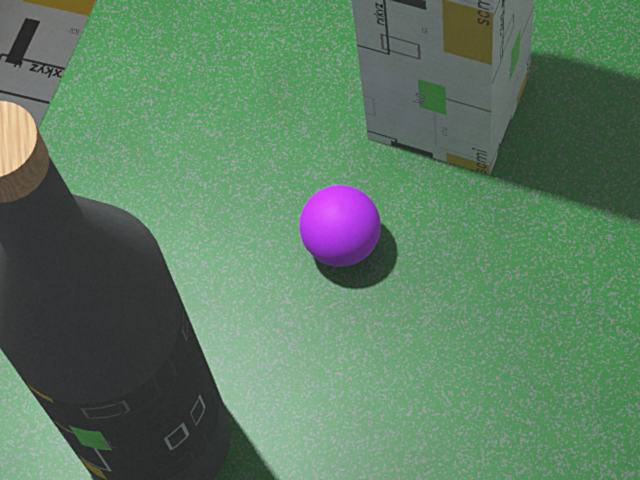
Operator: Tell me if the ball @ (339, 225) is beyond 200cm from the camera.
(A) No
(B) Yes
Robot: A
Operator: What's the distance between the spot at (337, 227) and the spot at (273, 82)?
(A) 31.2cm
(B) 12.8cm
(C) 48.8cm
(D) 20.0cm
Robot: B
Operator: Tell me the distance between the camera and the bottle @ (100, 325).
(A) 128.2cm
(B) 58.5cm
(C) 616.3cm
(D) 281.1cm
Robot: B
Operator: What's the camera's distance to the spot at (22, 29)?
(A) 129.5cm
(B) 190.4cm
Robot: B
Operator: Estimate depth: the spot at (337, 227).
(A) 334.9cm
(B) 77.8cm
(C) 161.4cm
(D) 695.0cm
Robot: B
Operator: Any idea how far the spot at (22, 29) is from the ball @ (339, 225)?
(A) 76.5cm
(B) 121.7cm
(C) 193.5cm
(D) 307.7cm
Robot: B
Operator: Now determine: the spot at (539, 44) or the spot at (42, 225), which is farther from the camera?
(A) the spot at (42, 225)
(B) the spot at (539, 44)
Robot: B
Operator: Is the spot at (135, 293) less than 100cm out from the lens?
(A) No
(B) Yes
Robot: B
